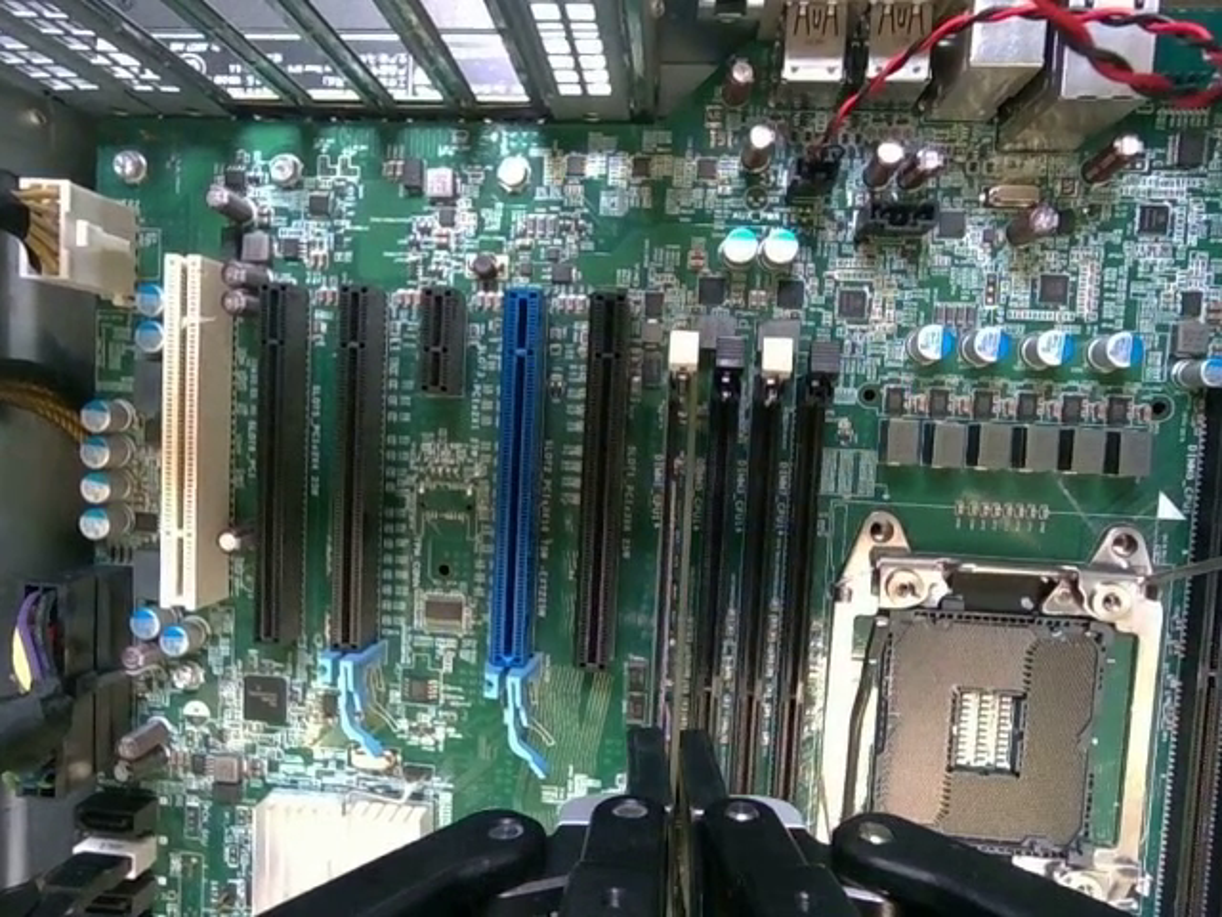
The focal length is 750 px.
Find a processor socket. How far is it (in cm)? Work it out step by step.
Pixel: (993, 707)
Edge pixels: (826, 690), (1155, 718)
Size in the image = sqrt((1155 - 826)**2 + (718 - 690)**2) = 330 px
Actual size ~ 7.8 cm
Depth = focal length * actual size / size in the image = 750 * 7.8 / 330 = 17.7 cm
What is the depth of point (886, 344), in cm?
18.0
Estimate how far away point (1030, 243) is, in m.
0.18
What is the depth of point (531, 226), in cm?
18.6
